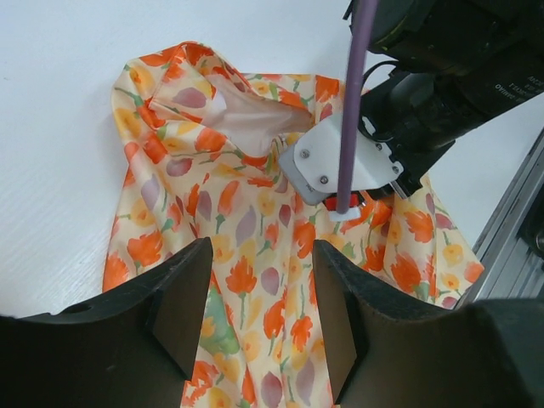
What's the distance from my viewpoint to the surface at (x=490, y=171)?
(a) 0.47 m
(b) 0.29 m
a
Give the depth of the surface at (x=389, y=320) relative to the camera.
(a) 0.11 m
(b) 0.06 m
b
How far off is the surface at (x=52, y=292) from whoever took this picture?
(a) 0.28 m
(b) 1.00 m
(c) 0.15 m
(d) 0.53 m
a
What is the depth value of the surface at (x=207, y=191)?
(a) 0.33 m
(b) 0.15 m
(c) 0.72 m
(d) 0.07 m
a
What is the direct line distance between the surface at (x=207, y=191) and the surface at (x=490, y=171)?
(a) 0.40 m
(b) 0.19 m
a
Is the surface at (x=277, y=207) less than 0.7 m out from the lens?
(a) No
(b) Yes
b
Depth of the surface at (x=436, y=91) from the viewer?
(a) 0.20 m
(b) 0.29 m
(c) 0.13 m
a
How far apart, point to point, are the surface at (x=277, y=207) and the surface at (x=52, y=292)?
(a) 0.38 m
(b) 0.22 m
b
